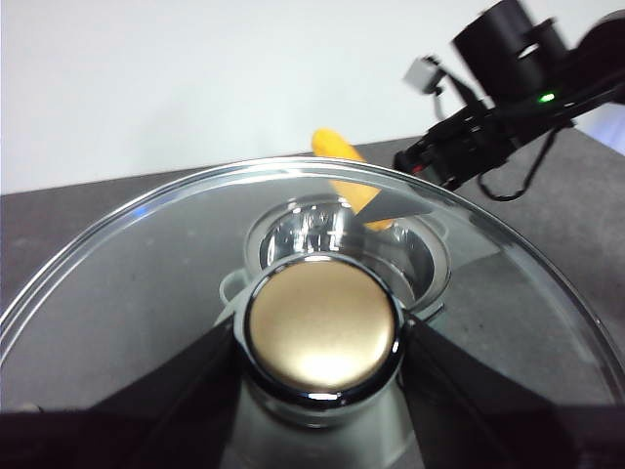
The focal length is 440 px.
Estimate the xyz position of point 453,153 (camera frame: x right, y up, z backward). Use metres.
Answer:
(0.128, 0.078, -0.426)

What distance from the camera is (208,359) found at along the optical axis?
99 millimetres

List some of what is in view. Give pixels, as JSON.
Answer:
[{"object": "glass", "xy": [425, 260]}]

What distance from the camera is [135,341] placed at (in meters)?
0.20

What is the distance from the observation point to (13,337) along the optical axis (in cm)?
16.4

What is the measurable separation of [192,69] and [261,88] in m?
0.13

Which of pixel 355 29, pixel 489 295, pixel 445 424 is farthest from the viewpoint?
pixel 355 29

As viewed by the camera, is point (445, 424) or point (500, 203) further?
point (500, 203)

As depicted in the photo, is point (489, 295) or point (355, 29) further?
point (355, 29)

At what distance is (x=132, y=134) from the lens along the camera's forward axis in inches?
31.46

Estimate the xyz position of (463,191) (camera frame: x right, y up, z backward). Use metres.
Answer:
(0.277, 0.084, -0.858)

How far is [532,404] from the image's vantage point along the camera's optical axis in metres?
0.08

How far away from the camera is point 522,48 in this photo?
0.36 metres

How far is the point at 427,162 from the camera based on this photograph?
0.44 metres

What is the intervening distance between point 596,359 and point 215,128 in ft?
2.58

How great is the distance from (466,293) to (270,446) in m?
0.56

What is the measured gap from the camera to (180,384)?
88mm

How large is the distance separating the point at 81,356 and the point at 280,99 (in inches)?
29.50
